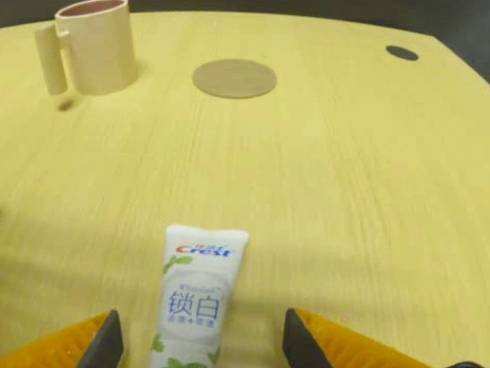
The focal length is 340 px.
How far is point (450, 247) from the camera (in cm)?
18.3
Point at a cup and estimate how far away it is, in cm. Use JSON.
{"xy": [91, 31], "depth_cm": 27.6}
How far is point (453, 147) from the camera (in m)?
0.26
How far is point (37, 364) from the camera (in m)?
0.09
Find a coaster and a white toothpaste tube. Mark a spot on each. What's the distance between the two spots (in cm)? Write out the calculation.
Coaster: pixel (231, 78), depth ~ 34.7 cm
White toothpaste tube: pixel (202, 254), depth ~ 18.2 cm
Offset in the image plane ~ 16.7 cm
Depth offset = 34.7 - 18.2 = 16.5 cm
Distance = sqrt(offset in the image plane**2 + depth offset**2) = sqrt(16.7**2 + 16.5**2) = 23.5 cm
